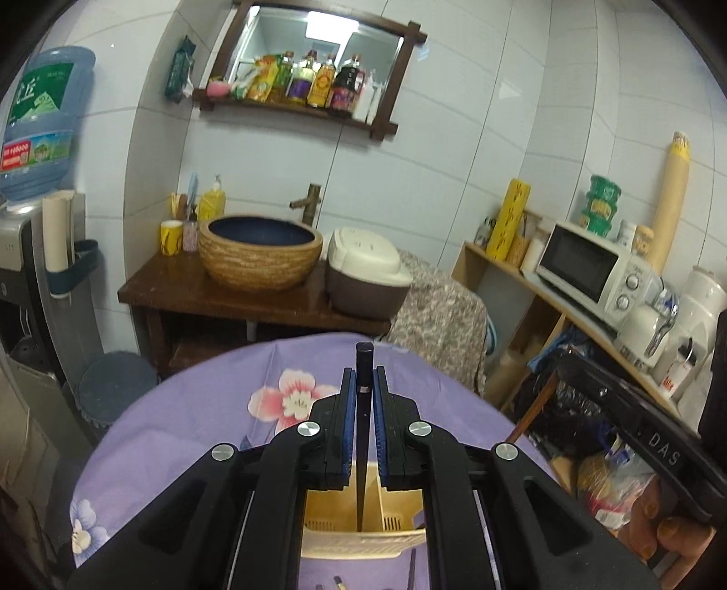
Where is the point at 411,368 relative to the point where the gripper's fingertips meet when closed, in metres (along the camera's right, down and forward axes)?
(0.103, 0.105, 0.463)

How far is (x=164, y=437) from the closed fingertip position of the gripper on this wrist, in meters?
0.355

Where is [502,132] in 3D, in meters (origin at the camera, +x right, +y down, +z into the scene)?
(0.652, -0.813, 1.019)

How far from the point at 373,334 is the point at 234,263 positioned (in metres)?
0.419

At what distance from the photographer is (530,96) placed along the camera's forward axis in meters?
0.929

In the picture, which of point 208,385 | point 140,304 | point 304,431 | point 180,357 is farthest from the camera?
point 180,357

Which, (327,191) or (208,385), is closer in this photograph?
(208,385)

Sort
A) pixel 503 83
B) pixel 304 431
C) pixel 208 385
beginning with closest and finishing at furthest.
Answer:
pixel 304 431 → pixel 208 385 → pixel 503 83

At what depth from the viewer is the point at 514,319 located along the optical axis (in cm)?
114.4

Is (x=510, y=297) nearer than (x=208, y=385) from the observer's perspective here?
No

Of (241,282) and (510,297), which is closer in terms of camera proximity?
(241,282)

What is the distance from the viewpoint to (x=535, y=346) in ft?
3.460

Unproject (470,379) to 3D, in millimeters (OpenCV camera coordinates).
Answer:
(412, 294, 1008)

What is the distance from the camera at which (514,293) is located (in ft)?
3.804

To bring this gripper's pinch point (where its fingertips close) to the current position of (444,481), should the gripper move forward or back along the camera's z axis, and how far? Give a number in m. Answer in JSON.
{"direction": "back", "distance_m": 0.076}

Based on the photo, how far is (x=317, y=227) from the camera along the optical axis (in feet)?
3.533

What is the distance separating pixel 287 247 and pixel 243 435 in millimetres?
469

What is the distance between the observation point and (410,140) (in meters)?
0.978

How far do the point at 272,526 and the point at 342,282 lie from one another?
2.183 ft

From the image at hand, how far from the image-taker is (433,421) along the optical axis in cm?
47.3

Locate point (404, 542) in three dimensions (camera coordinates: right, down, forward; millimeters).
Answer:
(37, 222, 187)

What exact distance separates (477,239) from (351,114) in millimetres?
814

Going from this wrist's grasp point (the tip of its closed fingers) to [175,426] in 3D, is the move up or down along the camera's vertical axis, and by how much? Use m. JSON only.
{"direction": "down", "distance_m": 0.143}

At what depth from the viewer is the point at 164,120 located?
1.788ft

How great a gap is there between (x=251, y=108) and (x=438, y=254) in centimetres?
102.9

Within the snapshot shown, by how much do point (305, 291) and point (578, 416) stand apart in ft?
2.972

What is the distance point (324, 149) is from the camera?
0.925 m
